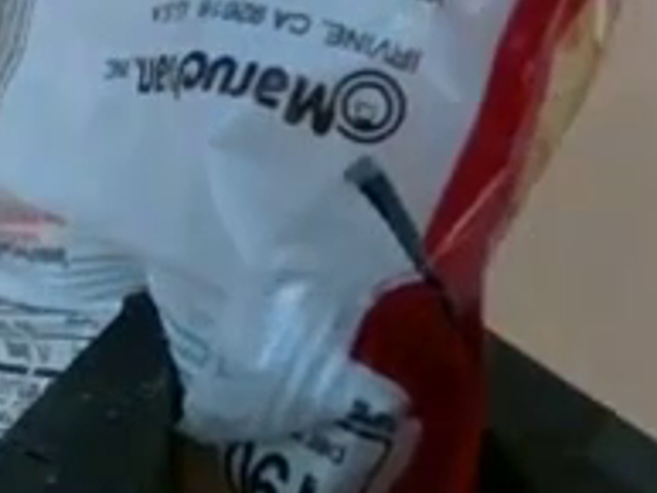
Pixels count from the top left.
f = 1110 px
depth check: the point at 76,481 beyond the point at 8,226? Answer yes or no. No
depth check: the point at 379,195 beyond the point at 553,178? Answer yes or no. No
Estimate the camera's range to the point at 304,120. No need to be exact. 0.08 m
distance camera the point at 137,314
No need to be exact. 0.10 m
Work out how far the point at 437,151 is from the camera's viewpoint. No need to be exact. 0.08 m
